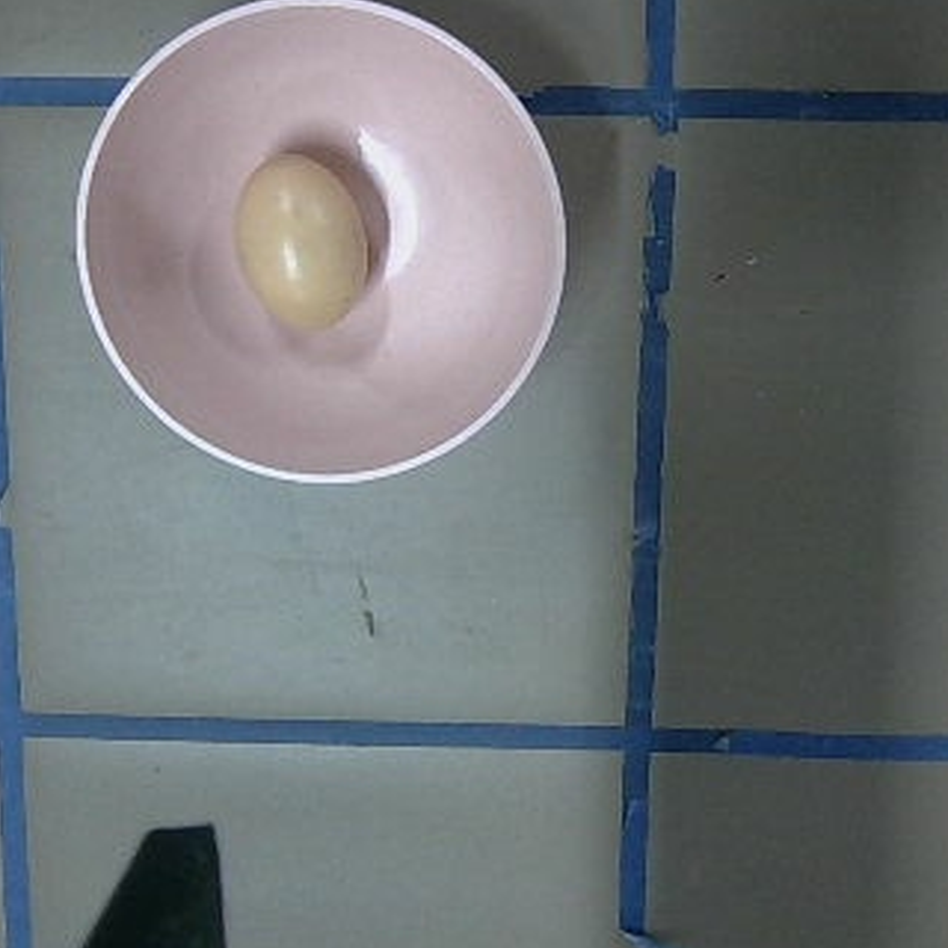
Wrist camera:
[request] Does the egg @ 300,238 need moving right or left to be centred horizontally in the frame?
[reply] Right.
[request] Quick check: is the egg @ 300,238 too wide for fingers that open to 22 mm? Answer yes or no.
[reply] Yes.
